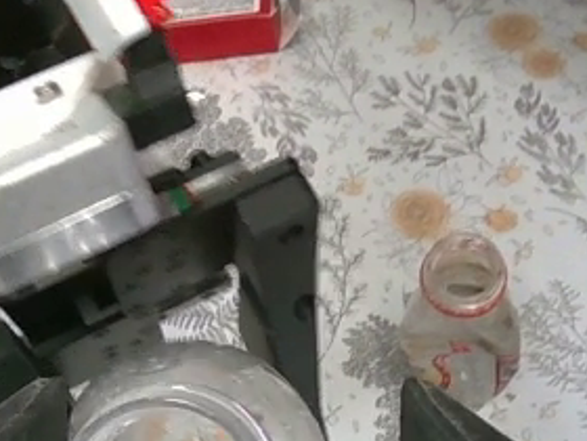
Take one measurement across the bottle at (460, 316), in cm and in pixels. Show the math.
True size ≈ 6.2 cm
Edges: (410, 300), (519, 336)
Apparent size = sqrt((519 - 410)^2 + (336 - 300)^2) = 115 px
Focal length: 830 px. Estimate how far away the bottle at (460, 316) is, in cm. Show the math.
Distance = focal length * true size / apparent size = 830 * 6.2 / 115 = 44.7 cm
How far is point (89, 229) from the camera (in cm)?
17.2
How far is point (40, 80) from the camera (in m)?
0.181
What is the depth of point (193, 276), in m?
0.256
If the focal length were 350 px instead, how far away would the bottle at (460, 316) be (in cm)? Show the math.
Distance = focal length * true size / apparent size = 350 * 6.2 / 115 = 18.9 cm
